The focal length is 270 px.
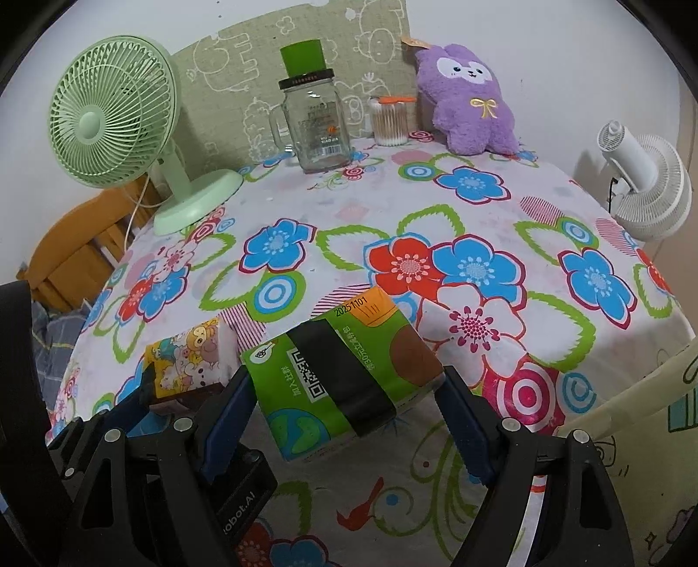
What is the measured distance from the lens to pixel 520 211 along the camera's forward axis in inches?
8.39

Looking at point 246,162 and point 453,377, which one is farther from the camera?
point 246,162

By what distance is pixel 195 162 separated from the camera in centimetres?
41.9

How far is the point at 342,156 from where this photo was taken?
0.324m

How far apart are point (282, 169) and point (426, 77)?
0.887 feet

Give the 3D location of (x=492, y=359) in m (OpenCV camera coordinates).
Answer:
(0.082, 0.034, 0.133)

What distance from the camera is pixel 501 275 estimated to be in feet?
0.556

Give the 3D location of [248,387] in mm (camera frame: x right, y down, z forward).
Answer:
(-39, 35, 98)

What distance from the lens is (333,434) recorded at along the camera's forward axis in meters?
0.088

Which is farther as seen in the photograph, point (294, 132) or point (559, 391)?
point (294, 132)

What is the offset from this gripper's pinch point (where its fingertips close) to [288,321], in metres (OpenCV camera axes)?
(-0.041, -0.021, 0.050)

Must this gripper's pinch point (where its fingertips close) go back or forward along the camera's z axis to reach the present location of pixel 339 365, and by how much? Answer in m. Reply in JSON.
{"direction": "back", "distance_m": 0.026}

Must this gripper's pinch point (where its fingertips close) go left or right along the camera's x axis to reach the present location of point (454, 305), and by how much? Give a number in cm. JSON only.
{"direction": "right", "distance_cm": 6.7}

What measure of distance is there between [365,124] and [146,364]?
47.6 cm

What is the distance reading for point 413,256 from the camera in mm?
198

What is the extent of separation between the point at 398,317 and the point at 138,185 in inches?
22.62

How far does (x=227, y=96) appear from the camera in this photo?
336mm

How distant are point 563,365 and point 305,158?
356 millimetres

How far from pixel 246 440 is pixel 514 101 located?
65.5cm

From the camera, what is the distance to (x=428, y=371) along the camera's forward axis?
10.0 cm

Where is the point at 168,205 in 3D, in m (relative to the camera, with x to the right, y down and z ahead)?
(-0.301, -0.158, 0.361)

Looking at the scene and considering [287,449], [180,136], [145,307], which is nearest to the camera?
[287,449]

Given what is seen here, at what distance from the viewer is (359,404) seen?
0.093 m

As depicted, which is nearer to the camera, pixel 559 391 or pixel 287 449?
pixel 287 449

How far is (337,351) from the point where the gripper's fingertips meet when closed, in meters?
0.028

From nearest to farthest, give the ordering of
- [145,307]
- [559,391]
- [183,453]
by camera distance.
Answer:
[183,453] < [559,391] < [145,307]

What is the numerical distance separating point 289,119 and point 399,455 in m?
0.365
